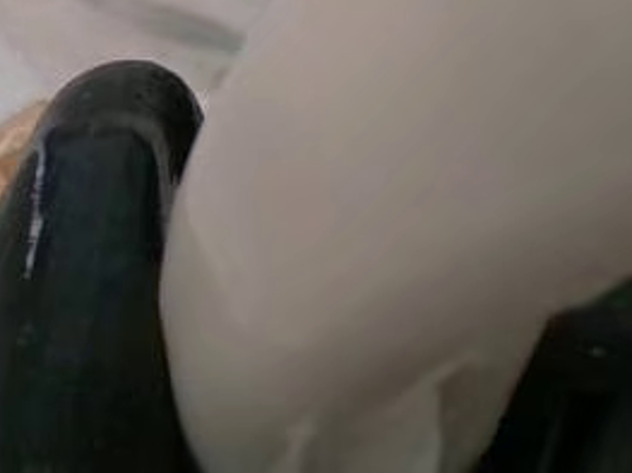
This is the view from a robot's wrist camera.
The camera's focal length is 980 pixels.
Say the depth of point x=479, y=195. That's 7.4 centimeters.
Next, the distance between point x=498, y=37 and point x=582, y=217. It comes to 1.4 centimeters.
Point x=352, y=325 from point x=412, y=274, distance? Straight line: 0.7 centimeters.
Can you tell if point x=352, y=325 is more than 20 centimeters away from the camera? Write 1 for yes and 0 for no. 0
